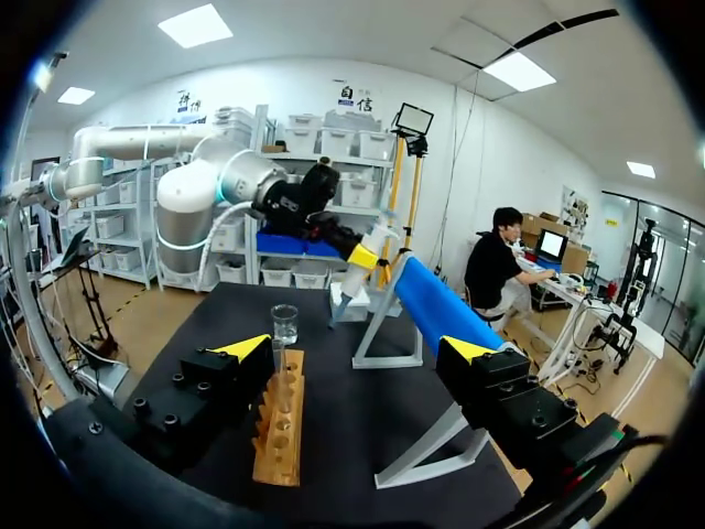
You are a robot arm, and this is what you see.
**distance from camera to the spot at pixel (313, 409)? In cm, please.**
about 35.4 cm

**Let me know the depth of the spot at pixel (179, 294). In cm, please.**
about 189.1 cm

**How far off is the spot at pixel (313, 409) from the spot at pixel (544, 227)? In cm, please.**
about 335.4 cm

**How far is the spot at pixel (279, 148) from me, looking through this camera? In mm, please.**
about 1680 mm

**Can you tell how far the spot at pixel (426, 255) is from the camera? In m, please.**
about 2.688 m

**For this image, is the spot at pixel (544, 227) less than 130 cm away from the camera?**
no

